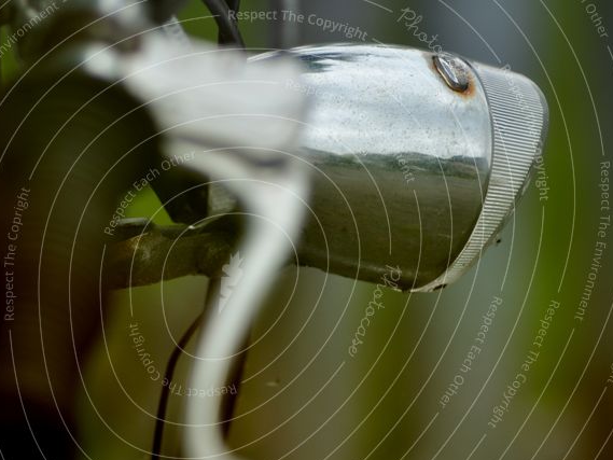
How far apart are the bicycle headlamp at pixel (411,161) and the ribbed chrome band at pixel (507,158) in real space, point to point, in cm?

3cm

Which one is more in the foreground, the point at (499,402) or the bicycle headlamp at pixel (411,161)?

the bicycle headlamp at pixel (411,161)

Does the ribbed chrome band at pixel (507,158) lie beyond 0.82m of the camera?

no

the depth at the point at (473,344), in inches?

21in

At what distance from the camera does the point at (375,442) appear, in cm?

58cm

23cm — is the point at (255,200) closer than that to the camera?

no

